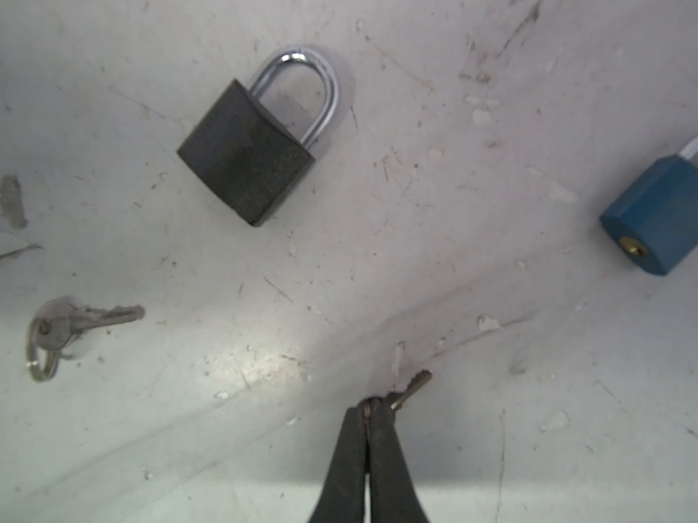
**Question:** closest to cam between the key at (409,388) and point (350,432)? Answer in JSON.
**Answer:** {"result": "point (350,432)"}

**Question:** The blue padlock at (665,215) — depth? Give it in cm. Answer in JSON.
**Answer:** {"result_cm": 8.1}

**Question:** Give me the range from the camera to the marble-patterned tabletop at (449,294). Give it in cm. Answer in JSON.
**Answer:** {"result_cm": 9.9}

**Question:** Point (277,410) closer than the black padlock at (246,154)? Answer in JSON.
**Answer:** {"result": false}

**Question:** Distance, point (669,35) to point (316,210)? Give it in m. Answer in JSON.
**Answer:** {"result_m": 0.123}

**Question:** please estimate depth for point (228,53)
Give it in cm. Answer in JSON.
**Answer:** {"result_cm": 9.8}

